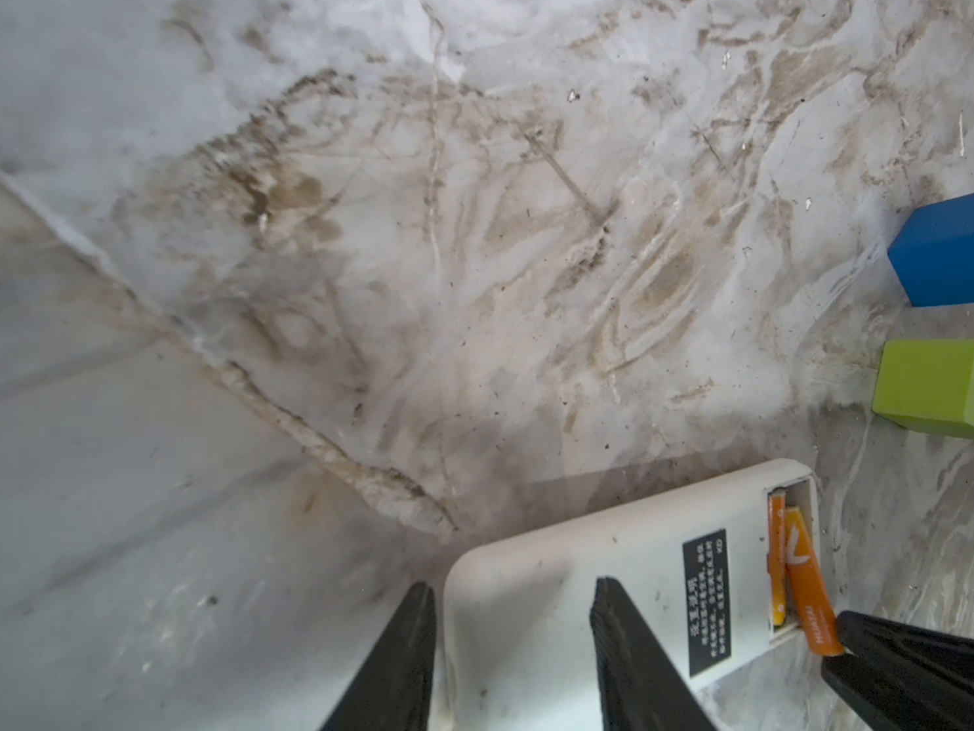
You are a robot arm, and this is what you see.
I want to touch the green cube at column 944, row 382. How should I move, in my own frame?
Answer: Right by 0.163 m, up by 0.006 m, forward by 0.081 m
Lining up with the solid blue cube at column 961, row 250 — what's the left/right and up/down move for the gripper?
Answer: Right by 0.171 m, up by 0.046 m
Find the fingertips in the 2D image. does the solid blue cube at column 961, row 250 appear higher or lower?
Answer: Higher
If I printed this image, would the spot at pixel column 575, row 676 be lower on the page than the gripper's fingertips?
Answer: Yes
